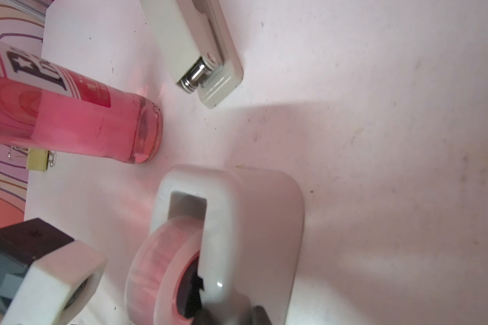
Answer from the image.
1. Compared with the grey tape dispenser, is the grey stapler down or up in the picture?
up
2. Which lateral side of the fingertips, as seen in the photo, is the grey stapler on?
left
